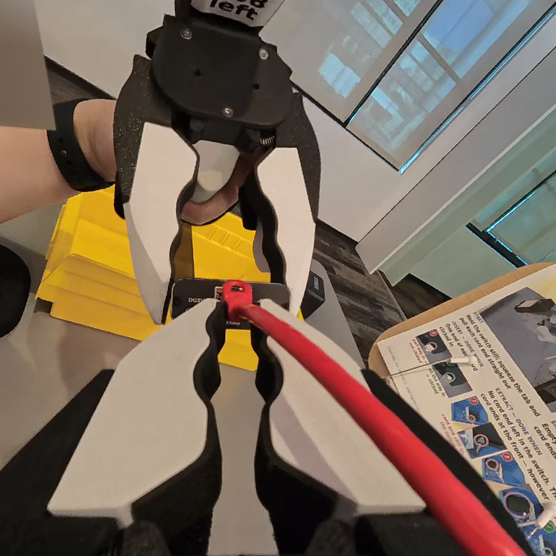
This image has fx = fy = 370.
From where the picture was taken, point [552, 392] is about 36 cm away.
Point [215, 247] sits 59 cm from the camera.
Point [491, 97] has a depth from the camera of 326 cm.
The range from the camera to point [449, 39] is 298 cm.
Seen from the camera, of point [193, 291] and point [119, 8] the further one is point [119, 8].
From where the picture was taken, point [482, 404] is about 38 cm away.
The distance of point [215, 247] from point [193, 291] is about 44 cm.
